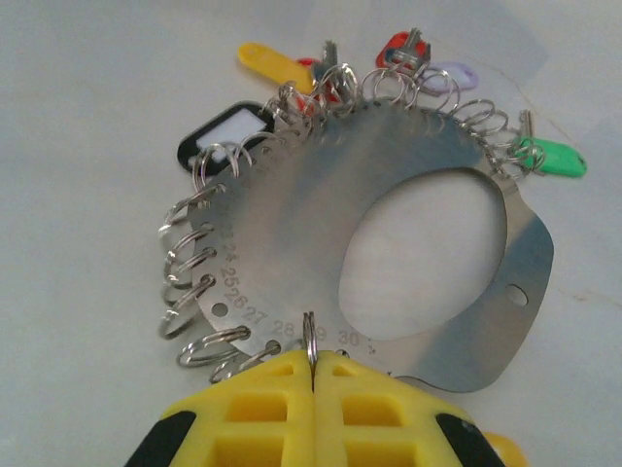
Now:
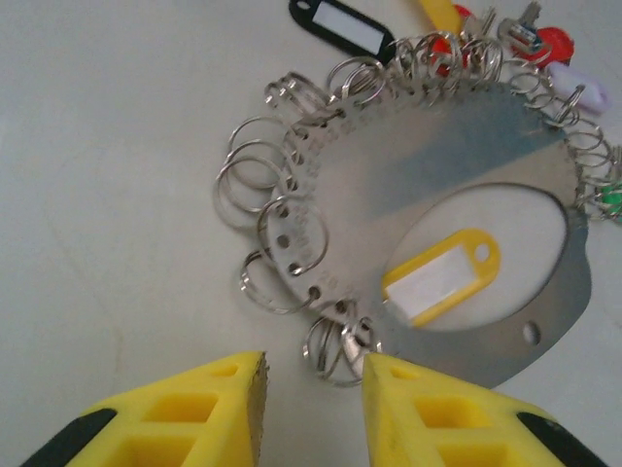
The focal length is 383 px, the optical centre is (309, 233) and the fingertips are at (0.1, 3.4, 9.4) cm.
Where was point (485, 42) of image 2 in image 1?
[340, 71]
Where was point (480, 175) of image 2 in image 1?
[394, 176]
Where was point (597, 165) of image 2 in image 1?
[498, 131]
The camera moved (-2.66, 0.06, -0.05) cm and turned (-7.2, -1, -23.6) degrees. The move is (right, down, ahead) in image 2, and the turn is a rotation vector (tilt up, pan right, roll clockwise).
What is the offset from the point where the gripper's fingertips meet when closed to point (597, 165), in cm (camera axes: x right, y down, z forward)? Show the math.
Match in image 1: (498, 131)
Lens distortion: small
With the camera's turn undone = (498, 131) rotated by (7.2, 1, 23.6) degrees = (548, 168)
Shift in x = 548 - 597 = -49 px
Pixels from centre = 548 - 309 = 239 px
Depth = (focal length * move right - pixels from centre * move ahead) / shift = (383 * (-2.66) - 239 * (-0.05)) / (-49) = (-1018.78 - (-11.95)) / (-49) = -1006.83 / (-49) = 20.5 cm
Right of the camera: about 15.6 cm
Down from the camera: about -3.7 cm
From the fingertips = (right, down, depth) - fingertips = (15.6, -3.7, 20.5) - (0.1, 3.4, 9.4) = (15.5, -7.1, 11.1) cm
Between the fingers? no
